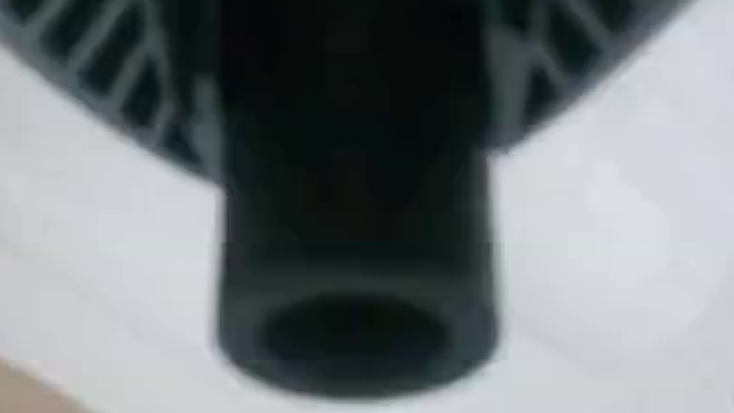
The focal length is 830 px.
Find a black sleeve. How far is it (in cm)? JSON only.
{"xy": [356, 191], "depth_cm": 10.0}
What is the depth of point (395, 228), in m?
0.099
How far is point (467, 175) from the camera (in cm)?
10.6
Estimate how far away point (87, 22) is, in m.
0.091
